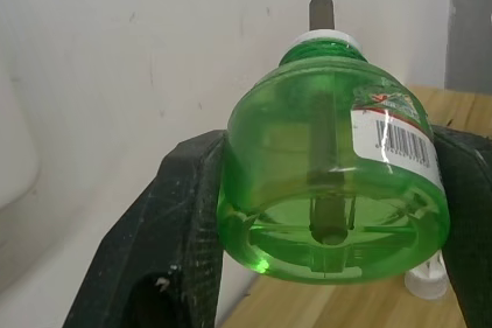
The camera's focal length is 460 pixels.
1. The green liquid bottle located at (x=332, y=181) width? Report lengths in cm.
4.0 centimeters
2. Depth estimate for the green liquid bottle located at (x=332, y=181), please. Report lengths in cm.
7.1 centimeters
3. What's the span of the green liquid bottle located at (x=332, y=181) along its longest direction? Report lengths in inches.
2.3 inches
